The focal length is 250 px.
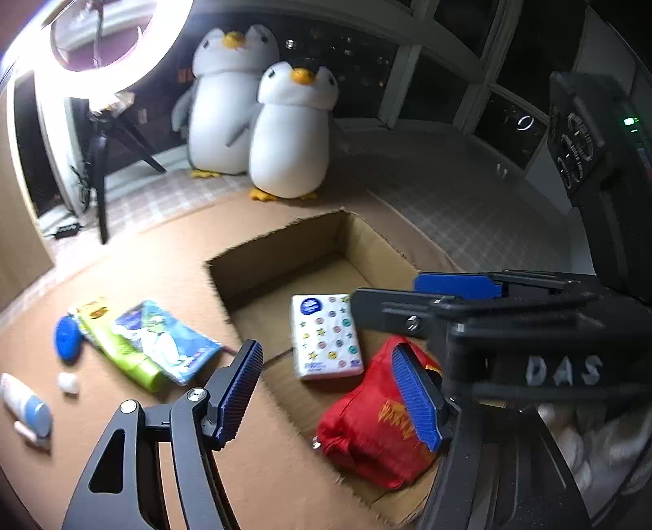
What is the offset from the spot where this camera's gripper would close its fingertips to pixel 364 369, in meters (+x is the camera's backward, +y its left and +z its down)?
(-0.070, -0.031, 0.042)

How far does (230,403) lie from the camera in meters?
0.075

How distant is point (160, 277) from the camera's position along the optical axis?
0.796ft

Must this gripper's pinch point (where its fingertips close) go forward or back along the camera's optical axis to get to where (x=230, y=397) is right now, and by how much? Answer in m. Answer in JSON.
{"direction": "back", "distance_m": 0.054}

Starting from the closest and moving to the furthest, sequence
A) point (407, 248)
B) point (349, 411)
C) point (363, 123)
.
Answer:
point (349, 411)
point (407, 248)
point (363, 123)

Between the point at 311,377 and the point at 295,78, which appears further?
the point at 295,78

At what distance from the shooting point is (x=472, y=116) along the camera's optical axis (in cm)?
92.9

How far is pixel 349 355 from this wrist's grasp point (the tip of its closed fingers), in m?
0.077

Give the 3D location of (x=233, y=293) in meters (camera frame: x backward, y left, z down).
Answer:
(-0.238, 0.094, 0.016)

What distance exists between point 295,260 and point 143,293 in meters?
0.181

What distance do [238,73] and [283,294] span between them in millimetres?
326

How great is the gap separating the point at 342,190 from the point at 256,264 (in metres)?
0.235

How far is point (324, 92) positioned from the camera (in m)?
0.245

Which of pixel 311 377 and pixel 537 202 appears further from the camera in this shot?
pixel 537 202

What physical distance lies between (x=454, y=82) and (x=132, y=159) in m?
1.196

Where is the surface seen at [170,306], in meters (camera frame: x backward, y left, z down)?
(-0.225, 0.165, 0.030)

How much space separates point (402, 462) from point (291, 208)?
0.332 m

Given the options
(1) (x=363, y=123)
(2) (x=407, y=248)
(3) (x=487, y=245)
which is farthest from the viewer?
(1) (x=363, y=123)

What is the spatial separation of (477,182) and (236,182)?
63.9cm

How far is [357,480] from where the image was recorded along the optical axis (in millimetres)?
159

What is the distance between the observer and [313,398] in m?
0.199

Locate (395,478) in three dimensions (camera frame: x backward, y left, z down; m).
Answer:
(-0.138, -0.050, 0.150)

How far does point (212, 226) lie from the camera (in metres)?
0.304

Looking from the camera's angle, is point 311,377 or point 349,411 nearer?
point 349,411

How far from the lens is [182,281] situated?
24.6cm

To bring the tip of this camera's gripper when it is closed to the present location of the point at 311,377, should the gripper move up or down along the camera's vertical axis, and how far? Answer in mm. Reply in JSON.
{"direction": "down", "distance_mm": 45}

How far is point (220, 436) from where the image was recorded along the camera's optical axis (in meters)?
0.062
